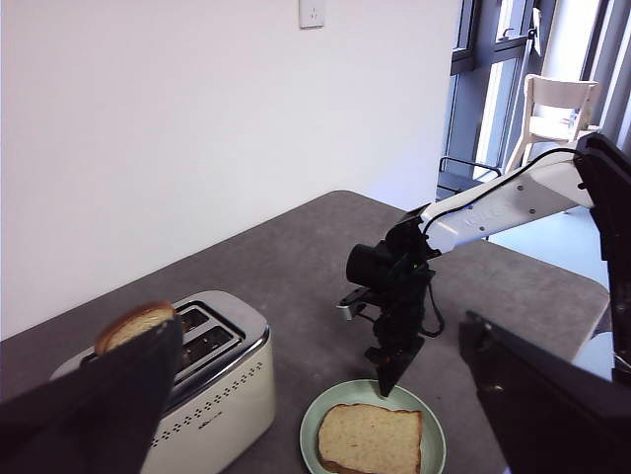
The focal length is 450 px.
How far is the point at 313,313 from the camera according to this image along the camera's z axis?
0.870m

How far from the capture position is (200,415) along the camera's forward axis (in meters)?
0.089

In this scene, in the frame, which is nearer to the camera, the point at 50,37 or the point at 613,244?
the point at 613,244

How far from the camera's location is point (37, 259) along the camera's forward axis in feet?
2.679

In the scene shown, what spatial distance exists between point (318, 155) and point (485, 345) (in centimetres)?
120.3

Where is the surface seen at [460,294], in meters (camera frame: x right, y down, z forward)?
(0.281, 0.117, 0.915)

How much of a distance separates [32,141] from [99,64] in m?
0.172

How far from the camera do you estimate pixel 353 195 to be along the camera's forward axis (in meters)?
1.323

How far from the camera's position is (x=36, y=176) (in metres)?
0.770

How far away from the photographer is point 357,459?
0.587 m

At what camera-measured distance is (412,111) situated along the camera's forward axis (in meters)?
1.532

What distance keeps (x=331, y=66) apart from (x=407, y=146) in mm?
509

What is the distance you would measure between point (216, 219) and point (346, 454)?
2.168ft

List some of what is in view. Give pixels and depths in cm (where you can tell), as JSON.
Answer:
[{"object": "plate", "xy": [312, 434], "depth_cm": 62.9}, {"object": "toaster", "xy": [208, 395], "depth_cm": 9.3}, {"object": "white chair", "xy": [560, 94]}]

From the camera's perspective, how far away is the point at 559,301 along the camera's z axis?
895 millimetres

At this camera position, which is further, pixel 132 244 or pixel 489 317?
pixel 132 244

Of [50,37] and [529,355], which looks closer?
[529,355]

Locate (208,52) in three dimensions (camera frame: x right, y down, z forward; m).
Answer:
(-0.233, -0.376, 0.916)
